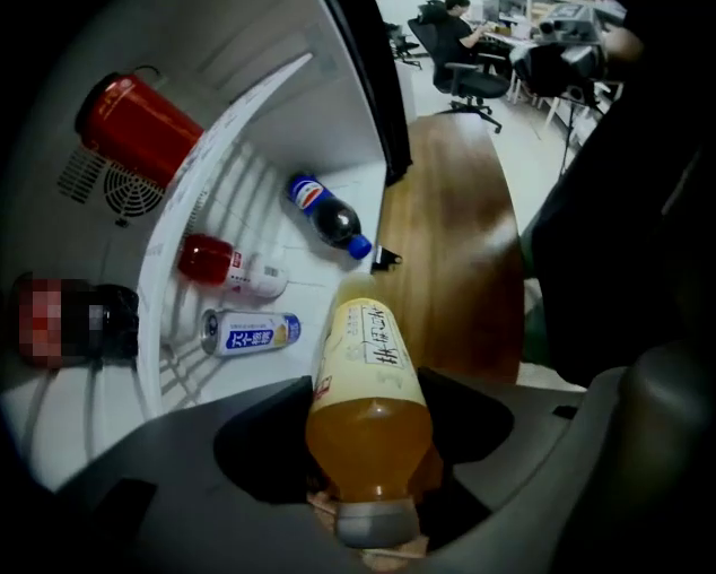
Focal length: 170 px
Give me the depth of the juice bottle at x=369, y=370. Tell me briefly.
I'd say 7.1 centimetres.
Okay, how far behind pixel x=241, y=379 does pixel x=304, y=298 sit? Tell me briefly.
Around 12.9 centimetres, I think.
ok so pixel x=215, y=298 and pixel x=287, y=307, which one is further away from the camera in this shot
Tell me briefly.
I think pixel x=287, y=307.
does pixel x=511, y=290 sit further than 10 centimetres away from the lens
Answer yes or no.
Yes
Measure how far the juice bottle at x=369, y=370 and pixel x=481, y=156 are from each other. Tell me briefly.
46.6 centimetres
